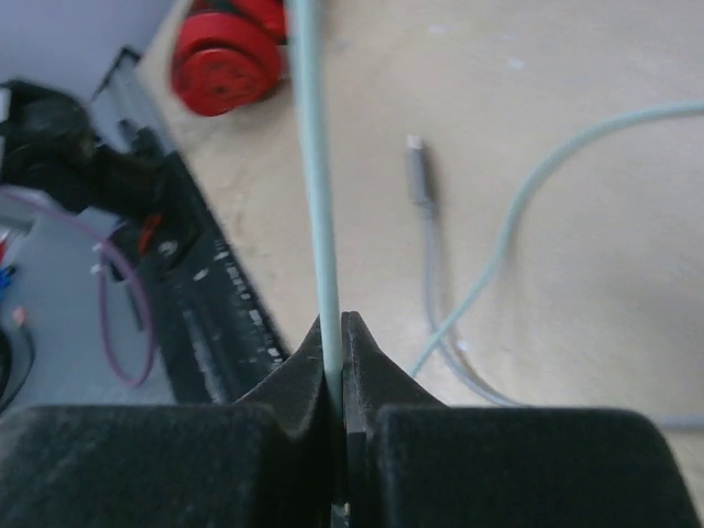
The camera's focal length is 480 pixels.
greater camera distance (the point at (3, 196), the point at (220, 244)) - the point at (3, 196)
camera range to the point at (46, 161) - 38 centimeters
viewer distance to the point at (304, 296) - 34 centimeters
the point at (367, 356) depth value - 10 centimeters
